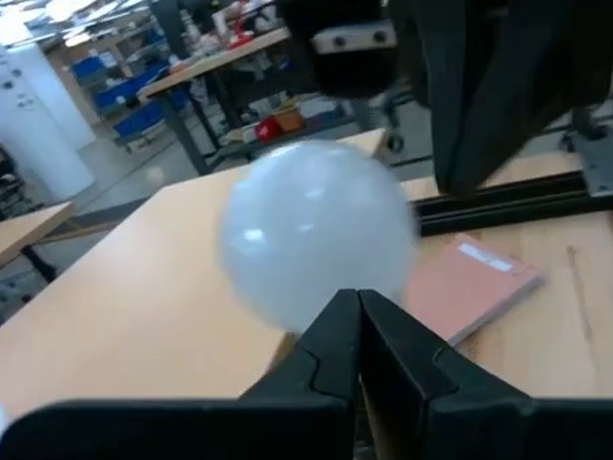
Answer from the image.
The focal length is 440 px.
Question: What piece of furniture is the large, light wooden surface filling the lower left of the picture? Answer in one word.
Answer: Table

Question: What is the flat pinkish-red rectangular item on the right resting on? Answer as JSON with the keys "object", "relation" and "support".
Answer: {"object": "flat pinkish-red rectangular item", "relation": "on", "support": "wooden table"}

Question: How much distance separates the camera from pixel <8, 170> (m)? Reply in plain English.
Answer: I'd say 2.081 m.

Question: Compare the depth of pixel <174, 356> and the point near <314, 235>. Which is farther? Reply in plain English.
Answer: Pixel <174, 356>.

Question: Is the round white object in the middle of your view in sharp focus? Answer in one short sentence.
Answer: No, the round white object looks blurry.

